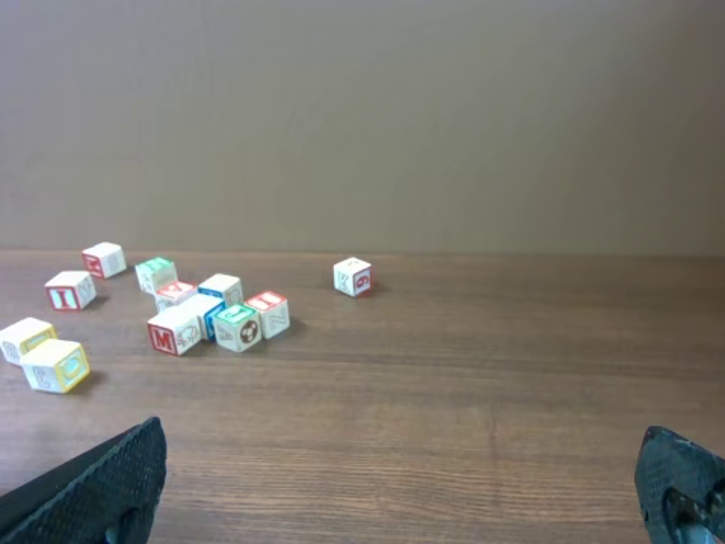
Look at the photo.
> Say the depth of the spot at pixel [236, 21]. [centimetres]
Around 54.2 centimetres
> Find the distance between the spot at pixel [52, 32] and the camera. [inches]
Around 22.2 inches
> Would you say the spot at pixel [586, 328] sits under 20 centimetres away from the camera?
Nope
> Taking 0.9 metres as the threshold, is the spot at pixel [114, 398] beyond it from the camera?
Nope
